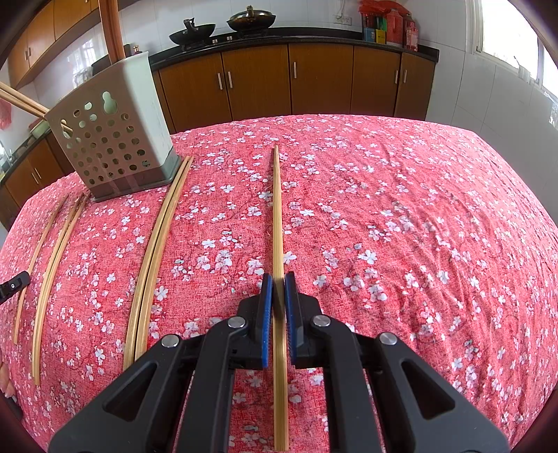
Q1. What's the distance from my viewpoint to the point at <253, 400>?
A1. About 0.085 m

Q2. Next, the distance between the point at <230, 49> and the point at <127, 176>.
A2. About 1.136 m

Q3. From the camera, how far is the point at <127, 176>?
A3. About 0.190 m

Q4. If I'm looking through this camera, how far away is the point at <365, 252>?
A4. About 0.139 m

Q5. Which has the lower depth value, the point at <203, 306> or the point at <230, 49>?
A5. The point at <203, 306>

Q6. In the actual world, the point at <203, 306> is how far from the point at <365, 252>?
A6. About 0.112 m

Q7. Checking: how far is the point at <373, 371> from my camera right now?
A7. About 0.055 m

